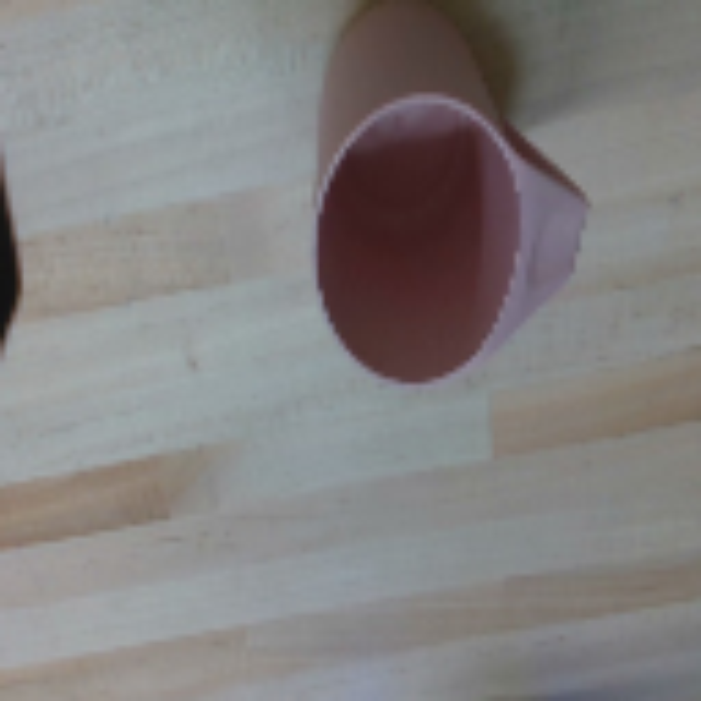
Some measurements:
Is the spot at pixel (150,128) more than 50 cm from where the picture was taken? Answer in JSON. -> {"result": false}
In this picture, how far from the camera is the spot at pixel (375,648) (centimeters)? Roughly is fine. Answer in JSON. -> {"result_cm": 44}
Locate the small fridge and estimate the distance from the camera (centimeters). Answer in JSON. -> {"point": null, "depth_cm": null}
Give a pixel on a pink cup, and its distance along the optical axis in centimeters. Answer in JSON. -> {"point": [418, 243], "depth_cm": 31}
